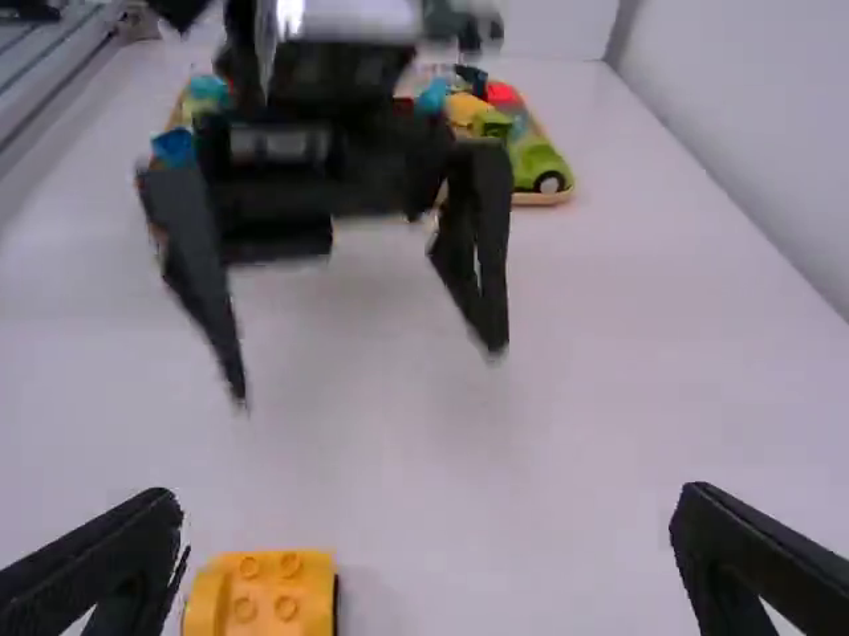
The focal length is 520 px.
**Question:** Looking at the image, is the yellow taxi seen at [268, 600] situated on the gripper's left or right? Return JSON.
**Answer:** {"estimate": "left"}

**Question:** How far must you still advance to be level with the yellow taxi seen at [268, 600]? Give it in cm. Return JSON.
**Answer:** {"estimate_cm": 6.6}

